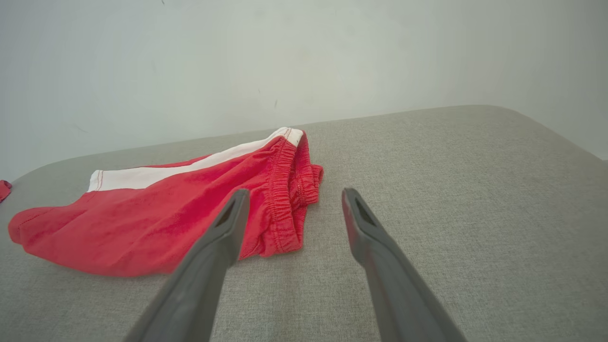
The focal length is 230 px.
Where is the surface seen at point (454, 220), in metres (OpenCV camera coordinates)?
(0.129, 0.027, 0.202)

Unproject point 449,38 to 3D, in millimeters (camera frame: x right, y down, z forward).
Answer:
(282, -299, 449)

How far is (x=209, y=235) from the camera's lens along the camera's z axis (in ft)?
0.264

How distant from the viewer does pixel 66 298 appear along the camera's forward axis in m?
0.195

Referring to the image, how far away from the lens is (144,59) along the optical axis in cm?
49.4

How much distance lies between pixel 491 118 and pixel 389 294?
1.312ft

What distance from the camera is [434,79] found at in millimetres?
495

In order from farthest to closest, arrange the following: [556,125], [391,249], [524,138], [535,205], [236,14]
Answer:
[556,125] → [236,14] → [524,138] → [535,205] → [391,249]

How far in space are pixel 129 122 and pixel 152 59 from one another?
18.3cm

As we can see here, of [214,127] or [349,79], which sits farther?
[214,127]

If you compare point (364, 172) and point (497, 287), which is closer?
point (497, 287)

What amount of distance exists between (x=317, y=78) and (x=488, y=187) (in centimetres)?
40.0

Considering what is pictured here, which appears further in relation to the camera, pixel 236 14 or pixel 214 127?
pixel 214 127

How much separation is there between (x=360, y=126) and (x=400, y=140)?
0.259 feet

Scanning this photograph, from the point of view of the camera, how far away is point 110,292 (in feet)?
0.636

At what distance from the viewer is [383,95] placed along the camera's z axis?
0.521m

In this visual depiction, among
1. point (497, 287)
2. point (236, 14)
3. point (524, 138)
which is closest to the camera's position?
point (497, 287)

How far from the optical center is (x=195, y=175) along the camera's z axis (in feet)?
0.823

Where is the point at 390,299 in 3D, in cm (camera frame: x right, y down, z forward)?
(2.3, 3.0, 6.3)

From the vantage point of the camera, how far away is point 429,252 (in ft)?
0.597

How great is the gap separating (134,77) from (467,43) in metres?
0.718

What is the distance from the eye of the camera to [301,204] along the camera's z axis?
0.214m

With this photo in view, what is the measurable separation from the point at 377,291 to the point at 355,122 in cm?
35.6
